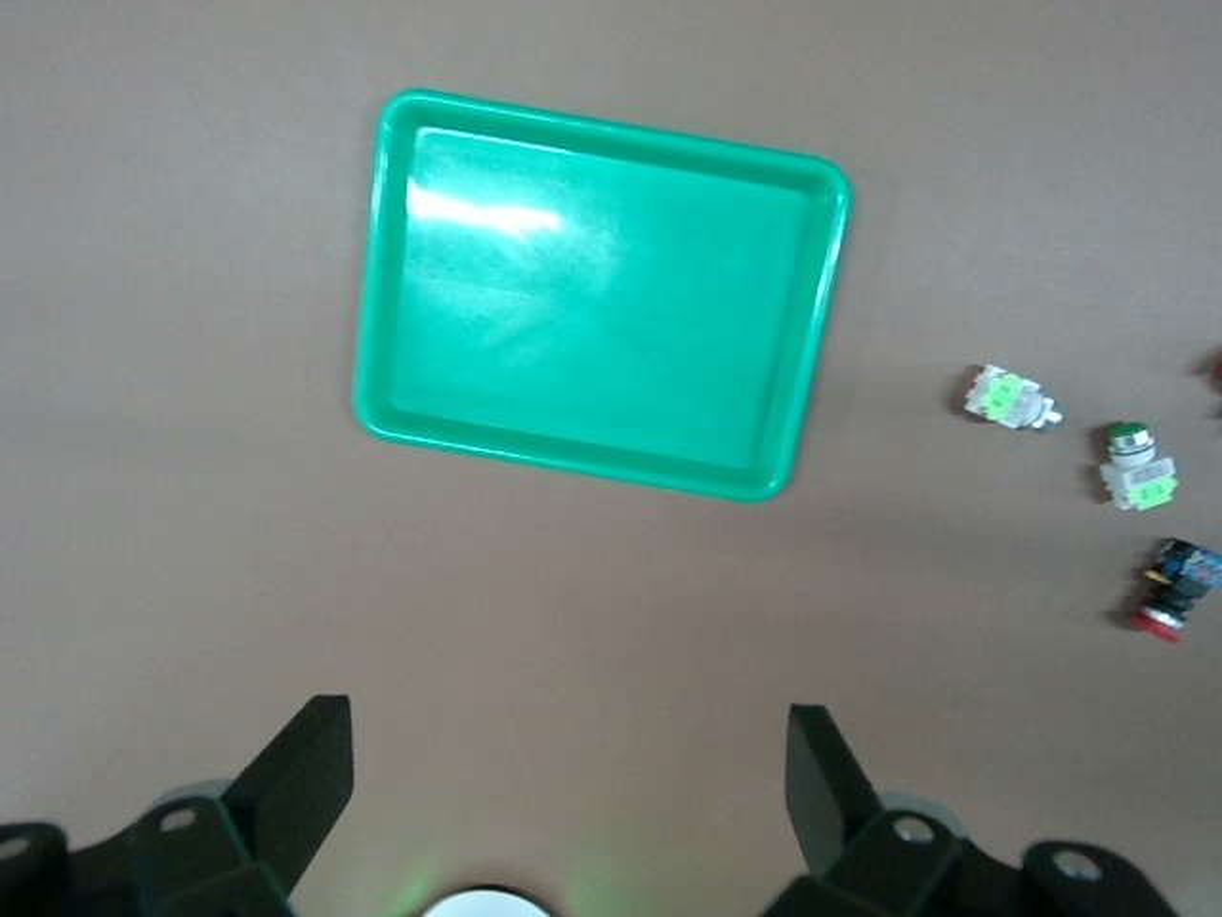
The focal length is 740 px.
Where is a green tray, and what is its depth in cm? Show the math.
Position in the image: (596, 295)
Edge pixels: (367, 258), (820, 336)
Size in the image = √((820 − 367)² + (336 − 258)²) = 460 px
Real size ≈ 33.8 cm
Distance from the camera = focal length × real size / size in the image = 740 × 33.8 / 460 = 54.4 cm
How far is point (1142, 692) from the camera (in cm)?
63.2
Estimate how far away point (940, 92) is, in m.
0.524
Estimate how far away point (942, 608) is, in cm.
61.8
